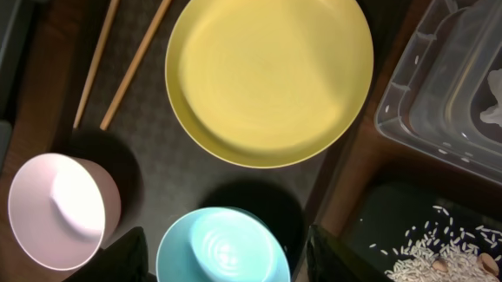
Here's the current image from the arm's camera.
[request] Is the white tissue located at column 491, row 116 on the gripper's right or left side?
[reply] right
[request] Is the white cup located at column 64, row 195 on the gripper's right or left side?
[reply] left
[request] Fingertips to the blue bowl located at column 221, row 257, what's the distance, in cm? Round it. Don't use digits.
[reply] twenty centimetres
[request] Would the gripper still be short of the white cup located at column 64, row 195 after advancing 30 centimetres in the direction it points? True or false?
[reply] false
